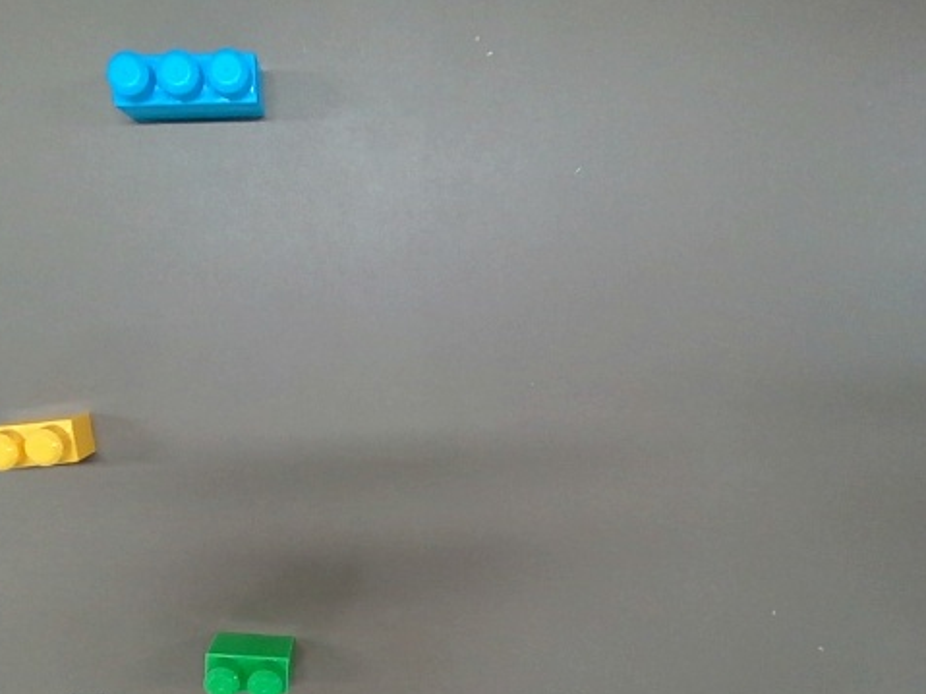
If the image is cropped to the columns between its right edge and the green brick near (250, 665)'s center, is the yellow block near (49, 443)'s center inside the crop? no
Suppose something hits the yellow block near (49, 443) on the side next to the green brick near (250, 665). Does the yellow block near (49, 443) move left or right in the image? left
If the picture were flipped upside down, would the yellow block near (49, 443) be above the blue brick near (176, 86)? yes
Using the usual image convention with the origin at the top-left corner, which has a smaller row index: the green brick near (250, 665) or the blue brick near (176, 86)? the blue brick
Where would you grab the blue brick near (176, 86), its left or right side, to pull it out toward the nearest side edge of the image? left
